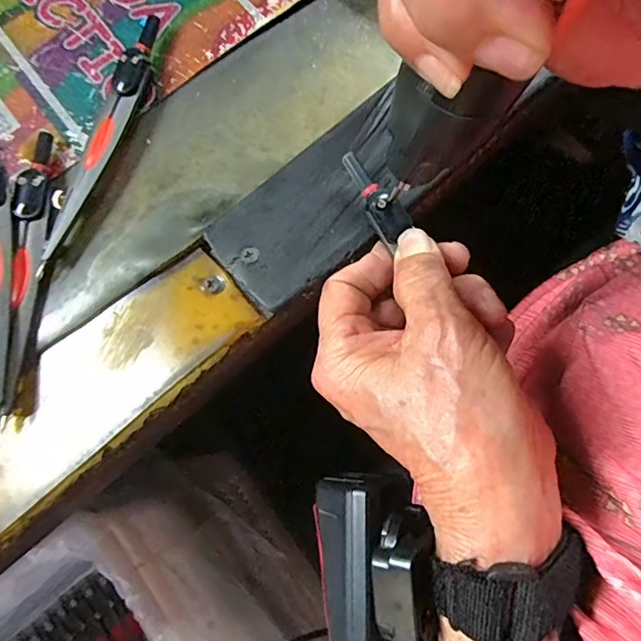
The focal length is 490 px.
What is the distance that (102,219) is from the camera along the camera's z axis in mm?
228

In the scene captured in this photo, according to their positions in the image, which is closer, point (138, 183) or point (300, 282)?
point (300, 282)

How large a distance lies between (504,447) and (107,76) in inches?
9.68

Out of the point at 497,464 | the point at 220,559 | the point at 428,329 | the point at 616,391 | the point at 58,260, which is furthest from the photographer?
the point at 220,559

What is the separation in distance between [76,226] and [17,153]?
0.05 meters

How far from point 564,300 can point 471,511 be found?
0.17m

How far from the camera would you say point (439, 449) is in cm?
14.8

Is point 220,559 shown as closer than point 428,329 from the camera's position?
No

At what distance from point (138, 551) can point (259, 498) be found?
122 millimetres

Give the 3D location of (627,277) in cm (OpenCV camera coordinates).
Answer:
(16.3, -2.3, 25.0)

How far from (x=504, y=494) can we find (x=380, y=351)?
0.06 m

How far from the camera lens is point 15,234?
0.719 ft

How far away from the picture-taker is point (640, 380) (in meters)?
0.19

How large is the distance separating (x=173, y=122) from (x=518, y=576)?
234mm

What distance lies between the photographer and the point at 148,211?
224 millimetres

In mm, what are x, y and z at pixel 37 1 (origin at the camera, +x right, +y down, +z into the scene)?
(-141, -159, 258)

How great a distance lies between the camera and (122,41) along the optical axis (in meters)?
0.25

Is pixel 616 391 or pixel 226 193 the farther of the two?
pixel 226 193

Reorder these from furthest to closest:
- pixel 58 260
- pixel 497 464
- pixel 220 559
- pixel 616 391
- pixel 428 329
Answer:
pixel 220 559
pixel 58 260
pixel 616 391
pixel 428 329
pixel 497 464

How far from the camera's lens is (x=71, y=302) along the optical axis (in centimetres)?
21.8

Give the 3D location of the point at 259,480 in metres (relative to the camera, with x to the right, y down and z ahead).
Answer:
(-0.053, 0.143, 0.434)

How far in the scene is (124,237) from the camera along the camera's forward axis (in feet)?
0.73

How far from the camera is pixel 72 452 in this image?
0.20 meters
